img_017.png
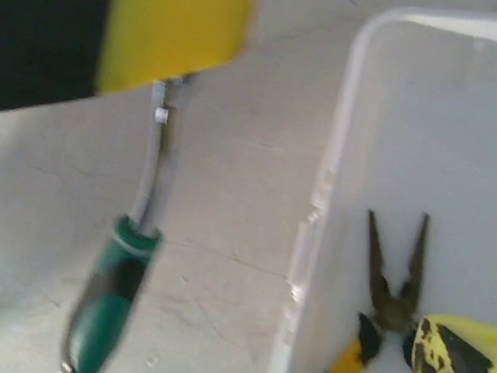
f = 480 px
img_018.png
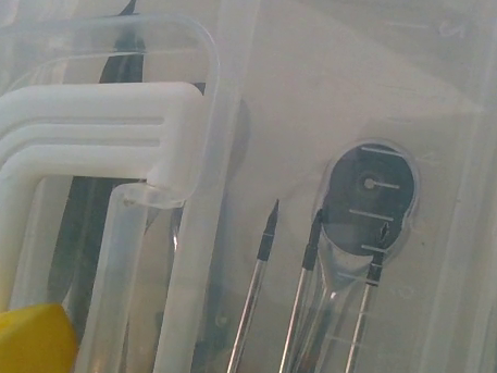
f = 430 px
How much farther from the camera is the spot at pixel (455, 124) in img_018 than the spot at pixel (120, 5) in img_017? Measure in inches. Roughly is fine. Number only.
3

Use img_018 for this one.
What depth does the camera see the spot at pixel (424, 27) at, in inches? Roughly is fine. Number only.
7

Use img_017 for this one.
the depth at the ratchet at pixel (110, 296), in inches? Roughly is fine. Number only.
6

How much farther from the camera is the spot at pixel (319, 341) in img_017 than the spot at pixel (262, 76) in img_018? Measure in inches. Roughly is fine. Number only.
4

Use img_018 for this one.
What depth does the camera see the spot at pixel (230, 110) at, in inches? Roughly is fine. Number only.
8

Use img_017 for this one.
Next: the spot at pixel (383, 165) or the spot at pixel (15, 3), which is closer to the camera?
spot at pixel (15, 3)

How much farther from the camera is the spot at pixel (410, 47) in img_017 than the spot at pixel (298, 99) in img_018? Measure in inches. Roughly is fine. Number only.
5

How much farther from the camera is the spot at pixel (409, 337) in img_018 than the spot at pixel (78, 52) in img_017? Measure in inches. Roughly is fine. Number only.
3

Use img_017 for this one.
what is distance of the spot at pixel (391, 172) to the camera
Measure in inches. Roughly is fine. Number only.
12

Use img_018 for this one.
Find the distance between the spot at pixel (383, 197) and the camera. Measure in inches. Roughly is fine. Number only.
7

